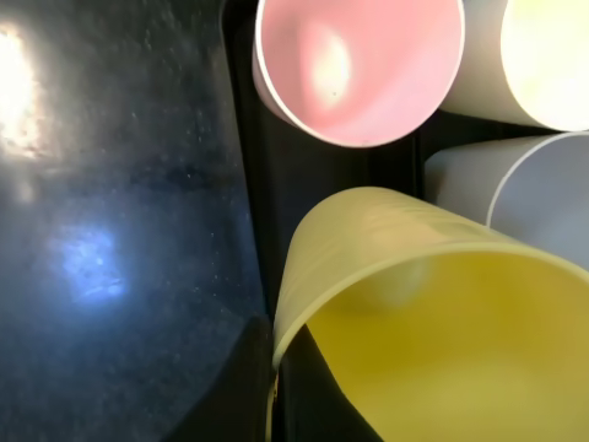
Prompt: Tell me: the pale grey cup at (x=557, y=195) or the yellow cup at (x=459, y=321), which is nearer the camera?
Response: yellow cup

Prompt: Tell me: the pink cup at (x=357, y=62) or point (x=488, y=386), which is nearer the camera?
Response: point (x=488, y=386)

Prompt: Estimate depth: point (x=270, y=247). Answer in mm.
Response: 245

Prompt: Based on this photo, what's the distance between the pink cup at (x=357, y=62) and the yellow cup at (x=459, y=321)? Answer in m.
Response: 0.138

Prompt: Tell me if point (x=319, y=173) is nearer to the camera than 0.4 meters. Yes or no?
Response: yes

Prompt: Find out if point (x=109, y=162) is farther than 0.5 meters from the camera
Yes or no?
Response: no

